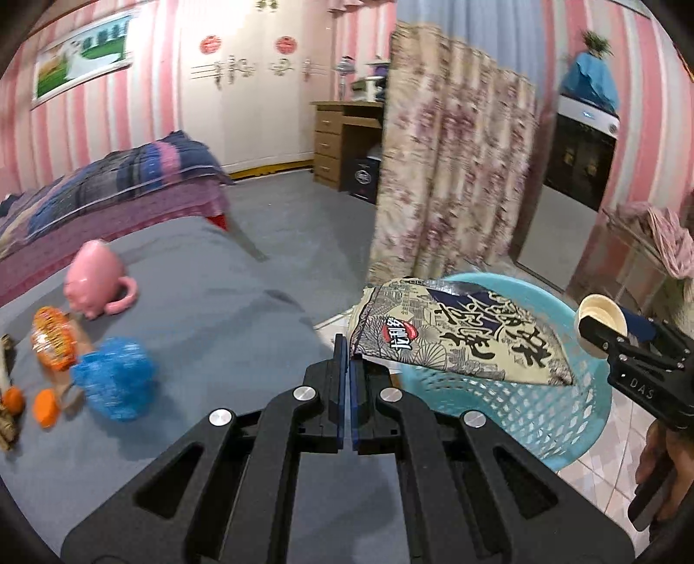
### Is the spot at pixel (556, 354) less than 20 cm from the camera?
Yes.

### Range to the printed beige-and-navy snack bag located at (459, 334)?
10.7 cm.

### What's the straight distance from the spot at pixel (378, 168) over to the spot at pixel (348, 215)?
43.1 cm.

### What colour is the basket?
The basket is light blue.

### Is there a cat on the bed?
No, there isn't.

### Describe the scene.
A black gripper holds a printed packet near a light blue plastic basket in a bedroom. To the left is a grey surface with a few small items on it, and behind it are a bed, a white wardrobe and a wooden desk. A floral curtain hangs in the middle, and a hand holds another black device at the right edge.

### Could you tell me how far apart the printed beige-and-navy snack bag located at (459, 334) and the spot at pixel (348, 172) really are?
207.2 cm.

